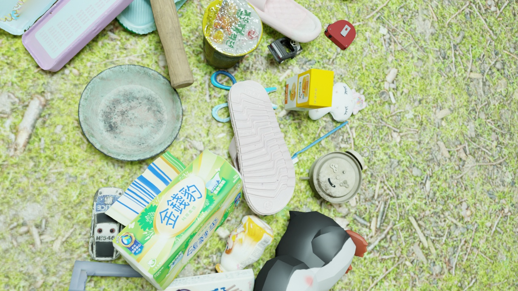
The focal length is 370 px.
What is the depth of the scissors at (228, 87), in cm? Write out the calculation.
Edge pixels: (212, 108), (277, 107)
True span across the view ~ 11.8 cm
Span in pixels = sqrt((277 - 212)**2 + (108 - 107)**2) = 65 px
Depth = focal length * true span / span in pixels = 370 * 11.8 / 65 = 67.2 cm
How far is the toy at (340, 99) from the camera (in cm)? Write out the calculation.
Edge pixels: (346, 84), (312, 119)
True span across the view ~ 9.5 cm
Span in pixels = sqrt((346 - 312)**2 + (119 - 84)**2) = 49 px
Depth = focal length * true span / span in pixels = 370 * 9.5 / 49 = 71.7 cm
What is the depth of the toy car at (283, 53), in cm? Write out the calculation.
Edge pixels: (273, 57), (298, 42)
True span across the view ~ 5.4 cm
Span in pixels = sqrt((298 - 273)**2 + (57 - 42)**2) = 29 px
Depth = focal length * true span / span in pixels = 370 * 5.4 / 29 = 68.9 cm
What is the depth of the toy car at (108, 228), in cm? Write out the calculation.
Edge pixels: (111, 187), (103, 260)
True span across the view ~ 11.4 cm
Span in pixels = sqrt((111 - 103)**2 + (260 - 187)**2) = 73 px
Depth = focal length * true span / span in pixels = 370 * 11.4 / 73 = 57.8 cm
